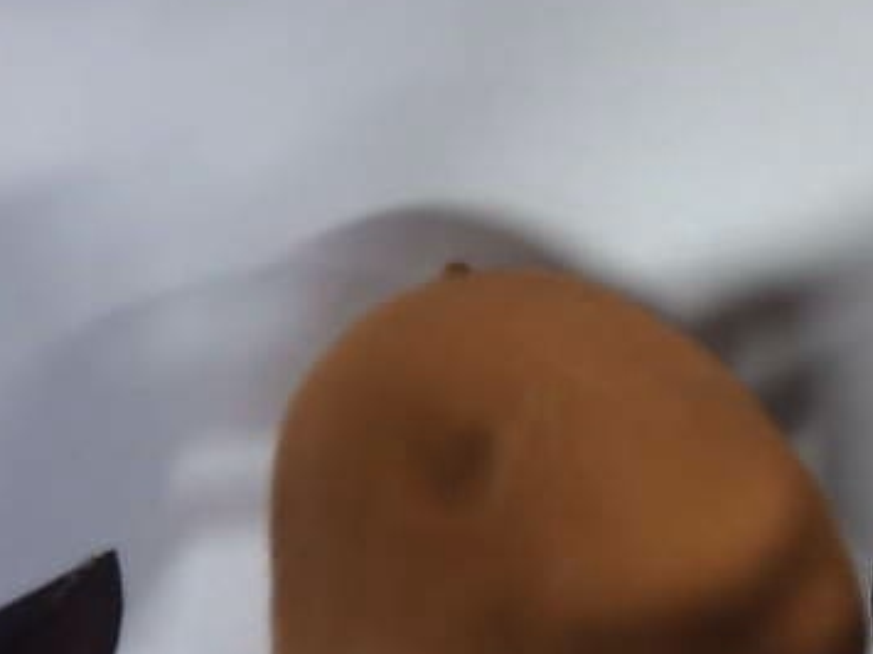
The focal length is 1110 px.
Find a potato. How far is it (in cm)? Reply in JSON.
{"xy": [559, 633], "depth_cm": 10.4}
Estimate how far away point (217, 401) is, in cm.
16.5
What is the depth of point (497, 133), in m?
0.16
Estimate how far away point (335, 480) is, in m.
0.12
